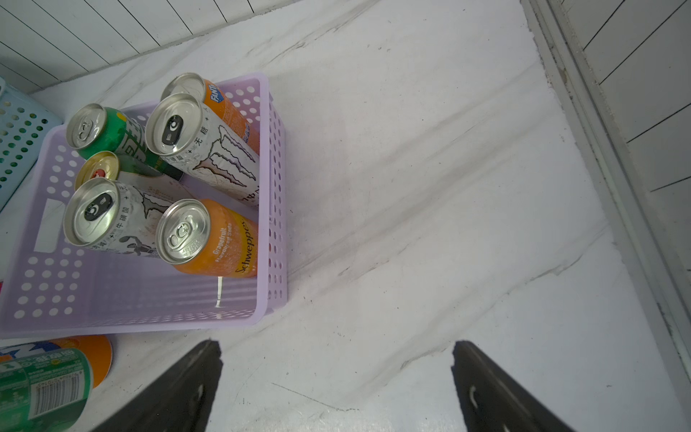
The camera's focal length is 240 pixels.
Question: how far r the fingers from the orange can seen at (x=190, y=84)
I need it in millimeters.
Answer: about 281 millimeters

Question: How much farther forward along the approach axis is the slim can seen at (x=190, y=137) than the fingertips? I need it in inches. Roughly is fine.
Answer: about 5 inches

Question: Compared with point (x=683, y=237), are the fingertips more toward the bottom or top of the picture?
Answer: bottom

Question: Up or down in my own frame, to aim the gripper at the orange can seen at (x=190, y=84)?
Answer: up

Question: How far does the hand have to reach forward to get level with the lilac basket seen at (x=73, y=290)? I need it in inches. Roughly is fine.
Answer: about 8 inches

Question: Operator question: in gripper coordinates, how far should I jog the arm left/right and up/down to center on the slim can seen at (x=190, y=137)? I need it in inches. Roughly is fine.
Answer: 5 inches to the left / 2 inches up

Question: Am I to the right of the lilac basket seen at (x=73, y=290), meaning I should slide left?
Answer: yes

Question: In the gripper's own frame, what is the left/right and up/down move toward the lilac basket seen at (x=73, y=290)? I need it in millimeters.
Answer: 368 millimeters to the left / 148 millimeters down

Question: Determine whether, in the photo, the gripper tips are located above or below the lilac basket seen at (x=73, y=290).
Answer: below

